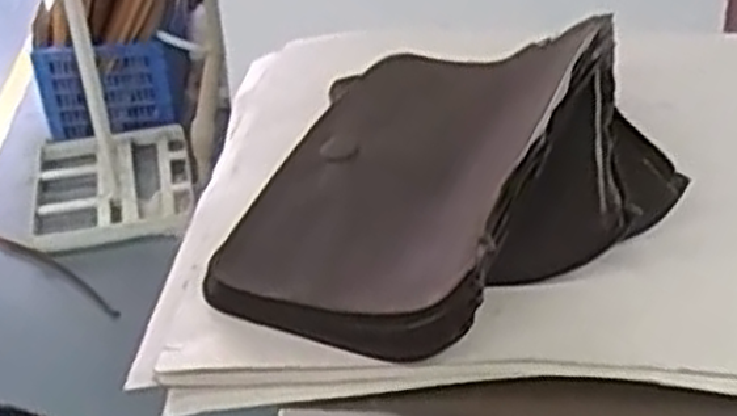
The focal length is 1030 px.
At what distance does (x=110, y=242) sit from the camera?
1846mm

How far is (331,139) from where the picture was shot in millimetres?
550

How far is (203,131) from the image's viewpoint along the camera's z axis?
75.32 inches

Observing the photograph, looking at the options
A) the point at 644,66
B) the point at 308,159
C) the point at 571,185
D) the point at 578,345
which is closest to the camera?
the point at 578,345

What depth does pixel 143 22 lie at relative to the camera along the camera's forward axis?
1989 mm

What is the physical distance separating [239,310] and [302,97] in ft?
0.69

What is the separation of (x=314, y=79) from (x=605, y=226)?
0.27m

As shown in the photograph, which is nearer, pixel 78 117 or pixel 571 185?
pixel 571 185

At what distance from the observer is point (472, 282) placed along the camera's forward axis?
1.337 ft

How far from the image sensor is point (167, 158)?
203.1cm

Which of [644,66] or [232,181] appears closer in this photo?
[232,181]

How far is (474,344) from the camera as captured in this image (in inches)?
17.00

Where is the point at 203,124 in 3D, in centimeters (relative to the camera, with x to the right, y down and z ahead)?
(-30.6, -15.6, 191.3)

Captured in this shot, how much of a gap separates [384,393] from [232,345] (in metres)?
0.07

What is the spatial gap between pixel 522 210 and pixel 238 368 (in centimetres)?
14.6

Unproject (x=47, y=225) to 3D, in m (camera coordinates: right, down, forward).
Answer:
(-0.603, 0.032, 1.934)

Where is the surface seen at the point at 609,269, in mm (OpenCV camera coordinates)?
(111, 28, 471)

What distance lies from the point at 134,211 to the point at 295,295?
1524 millimetres

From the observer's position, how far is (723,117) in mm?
616

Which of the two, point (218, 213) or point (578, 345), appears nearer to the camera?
point (578, 345)

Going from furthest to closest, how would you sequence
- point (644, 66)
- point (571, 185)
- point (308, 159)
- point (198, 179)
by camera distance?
point (198, 179) > point (644, 66) > point (308, 159) > point (571, 185)

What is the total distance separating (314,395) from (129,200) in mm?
1572

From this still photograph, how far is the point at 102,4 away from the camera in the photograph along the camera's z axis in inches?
80.20
